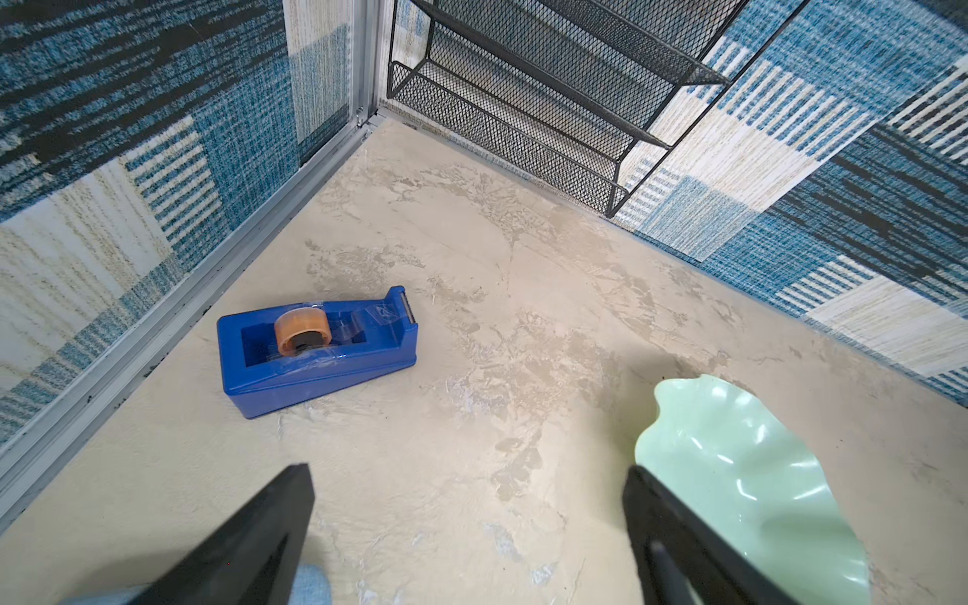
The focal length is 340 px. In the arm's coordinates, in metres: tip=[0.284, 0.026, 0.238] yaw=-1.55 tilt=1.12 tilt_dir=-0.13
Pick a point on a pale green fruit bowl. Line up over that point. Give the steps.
Pale green fruit bowl: pixel (717, 448)
Where the gripper would land: (380, 535)
Gap right in the image ≈ 0.367 m
Gap up in the image ≈ 0.076 m
Image right, in the arm's axes = (cos(yaw), sin(yaw)) = (cos(-1.55), sin(-1.55)) = (0.021, -1.000)
Image up, in the arm's axes = (-sin(yaw), cos(yaw)) = (1.000, 0.021)
Move = gap right × image right + gap up × image up = 0.367 × (0.021, -1.000) + 0.076 × (1.000, 0.021) = (0.084, -0.365) m
Target = tip + move = (0.284, 0.026) + (0.084, -0.365) = (0.368, -0.339) m
Distance to move = √(0.084² + (-0.365)²) = 0.375 m
Lined up before moving (within 0.02 m)? 0.375 ≥ 0.02, so no
